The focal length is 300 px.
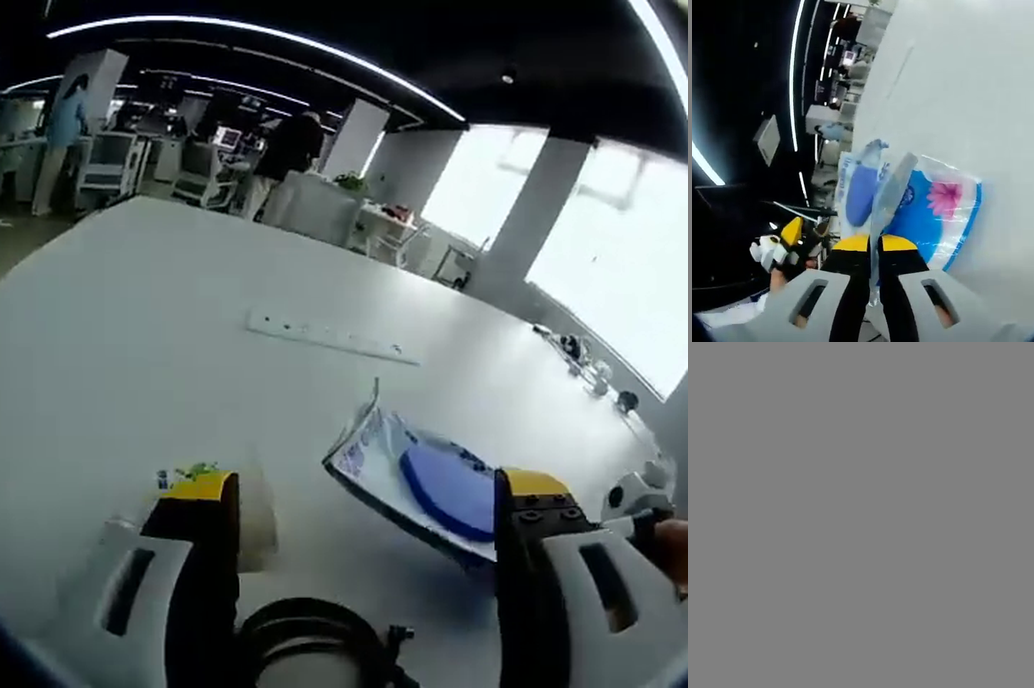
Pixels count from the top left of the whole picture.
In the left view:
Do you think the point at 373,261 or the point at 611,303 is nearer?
the point at 373,261

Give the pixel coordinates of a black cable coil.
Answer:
[314, 639]

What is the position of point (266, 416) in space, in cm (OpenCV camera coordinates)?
(-7.9, 7.2, 29.0)

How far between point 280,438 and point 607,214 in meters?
2.932

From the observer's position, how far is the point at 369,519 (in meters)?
0.232

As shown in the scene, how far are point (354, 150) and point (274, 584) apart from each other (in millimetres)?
6012

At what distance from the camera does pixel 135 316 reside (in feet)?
1.045

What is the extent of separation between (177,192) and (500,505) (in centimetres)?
299.4

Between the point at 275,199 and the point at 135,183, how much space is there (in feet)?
7.597

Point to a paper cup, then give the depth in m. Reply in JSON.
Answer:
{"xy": [257, 523], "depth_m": 0.147}

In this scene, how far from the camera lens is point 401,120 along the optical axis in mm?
4714

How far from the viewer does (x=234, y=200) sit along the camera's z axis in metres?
2.475

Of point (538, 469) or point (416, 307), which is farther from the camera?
point (416, 307)

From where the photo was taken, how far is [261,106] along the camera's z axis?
241.7cm

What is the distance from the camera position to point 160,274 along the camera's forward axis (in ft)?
1.378

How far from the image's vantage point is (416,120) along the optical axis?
14.162 feet

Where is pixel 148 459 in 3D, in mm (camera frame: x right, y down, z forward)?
(-160, 92, 194)

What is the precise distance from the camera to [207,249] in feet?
1.857

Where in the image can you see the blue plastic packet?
(421, 481)

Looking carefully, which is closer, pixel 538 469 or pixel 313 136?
pixel 538 469
